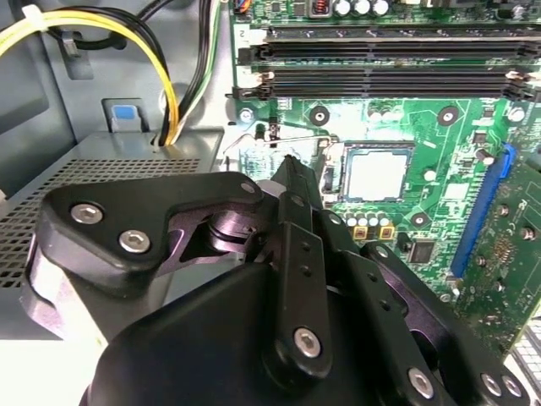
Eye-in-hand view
Question: Estimate the camera's range to point [56, 68]. Answer in a sentence.
Answer: Its depth is about 0.195 m.

Question: Please report how much more distance separates the camera from point [475, 156] than from point [172, 197]. Tell me briefly.
Answer: Roughly 0.117 m.

Question: Which is the far one, point [125, 211] or point [59, 68]? Answer in a sentence.
Answer: It would be point [59, 68].

Question: Tell me the distance between the camera and point [82, 345]. Tell me briefly.
Answer: Roughly 0.070 m from the viewpoint.

